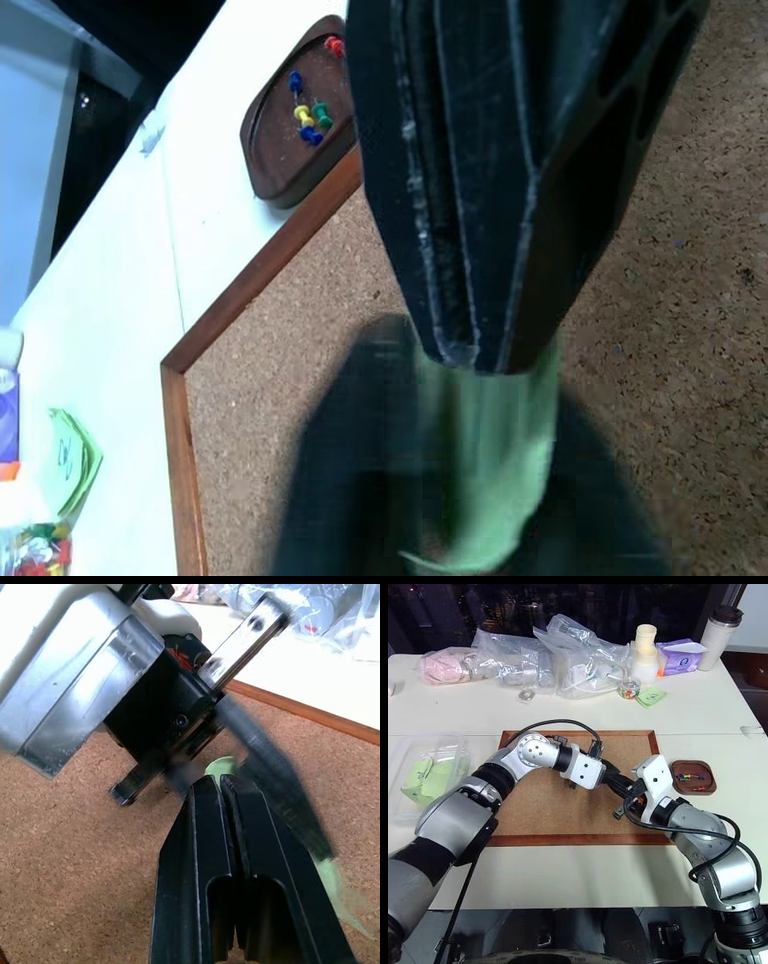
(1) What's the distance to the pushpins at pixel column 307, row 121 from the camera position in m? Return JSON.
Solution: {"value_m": 0.230}
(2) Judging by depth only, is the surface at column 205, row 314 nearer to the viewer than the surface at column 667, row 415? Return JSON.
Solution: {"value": false}
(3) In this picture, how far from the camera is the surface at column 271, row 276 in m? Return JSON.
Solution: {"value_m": 0.221}
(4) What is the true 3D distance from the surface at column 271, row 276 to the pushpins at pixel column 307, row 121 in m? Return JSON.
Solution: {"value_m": 0.078}
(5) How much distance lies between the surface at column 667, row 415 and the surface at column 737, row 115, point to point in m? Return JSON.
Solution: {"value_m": 0.074}
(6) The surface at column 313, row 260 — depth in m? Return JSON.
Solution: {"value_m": 0.203}
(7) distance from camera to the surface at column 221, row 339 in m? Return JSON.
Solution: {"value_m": 0.233}
